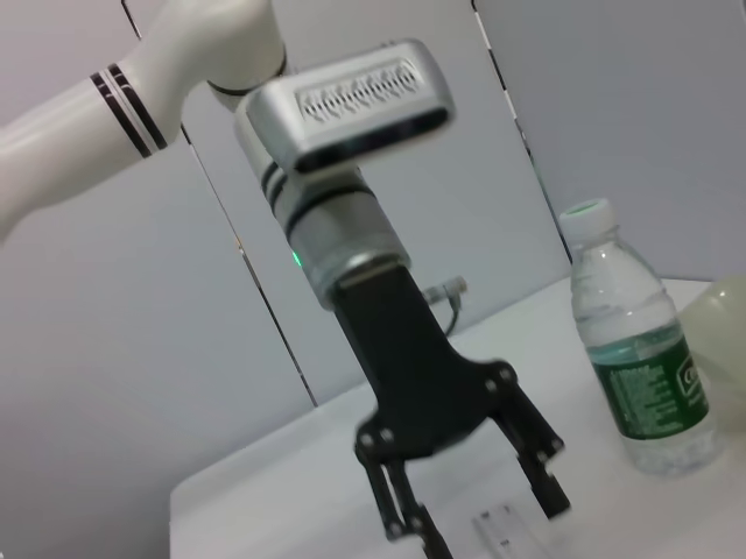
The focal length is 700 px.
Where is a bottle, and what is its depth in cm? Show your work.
Pixel: (635, 348)
Opposite edges: (583, 204), (683, 472)
Apparent size = sqrt((683 - 583)^2 + (472 - 204)^2) = 286 px
Actual size: about 18.0 cm
Depth = focal length * actual size / apparent size = 700 * 18.0 / 286 = 44.1 cm
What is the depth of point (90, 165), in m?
0.43
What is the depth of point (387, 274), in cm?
38.9
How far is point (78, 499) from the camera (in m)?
0.83
